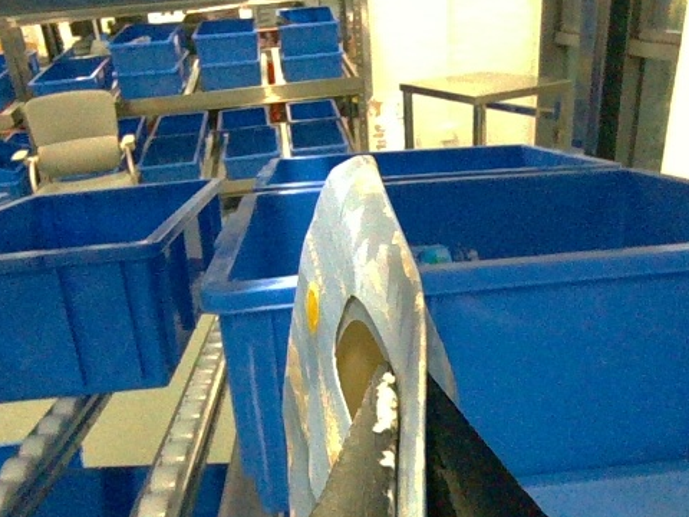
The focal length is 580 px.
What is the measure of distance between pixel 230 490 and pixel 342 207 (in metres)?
0.36

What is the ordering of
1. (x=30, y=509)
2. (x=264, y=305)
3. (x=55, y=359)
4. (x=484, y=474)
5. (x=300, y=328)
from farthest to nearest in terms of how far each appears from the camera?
(x=55, y=359), (x=30, y=509), (x=264, y=305), (x=300, y=328), (x=484, y=474)

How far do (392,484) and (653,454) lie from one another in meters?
0.42

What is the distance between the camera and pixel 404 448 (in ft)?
0.25

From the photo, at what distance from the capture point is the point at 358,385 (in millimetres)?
114

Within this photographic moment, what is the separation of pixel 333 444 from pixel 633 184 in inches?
26.90

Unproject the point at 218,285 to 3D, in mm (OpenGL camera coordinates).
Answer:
(-76, -16, -349)

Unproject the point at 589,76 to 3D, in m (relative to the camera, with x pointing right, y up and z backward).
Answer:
(0.356, 0.266, -0.833)

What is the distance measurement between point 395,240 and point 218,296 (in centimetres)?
25.3

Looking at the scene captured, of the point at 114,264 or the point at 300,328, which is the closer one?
the point at 300,328

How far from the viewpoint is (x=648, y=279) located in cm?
36.6

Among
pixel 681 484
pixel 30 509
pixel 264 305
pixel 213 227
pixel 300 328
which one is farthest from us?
pixel 213 227

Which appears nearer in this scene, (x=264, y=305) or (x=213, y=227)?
(x=264, y=305)

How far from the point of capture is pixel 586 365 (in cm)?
38.4

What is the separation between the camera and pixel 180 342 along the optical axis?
676 millimetres

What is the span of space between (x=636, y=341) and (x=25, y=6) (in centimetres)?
91.0

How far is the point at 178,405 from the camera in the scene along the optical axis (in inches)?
24.09

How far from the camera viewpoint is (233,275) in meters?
0.39

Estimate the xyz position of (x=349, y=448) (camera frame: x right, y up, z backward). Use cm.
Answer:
(0.1, -2.5, -7.5)

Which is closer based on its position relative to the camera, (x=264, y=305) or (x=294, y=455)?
(x=294, y=455)

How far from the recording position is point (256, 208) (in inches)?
24.29

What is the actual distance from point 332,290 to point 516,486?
0.07 meters

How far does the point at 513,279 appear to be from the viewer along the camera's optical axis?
34.7 centimetres
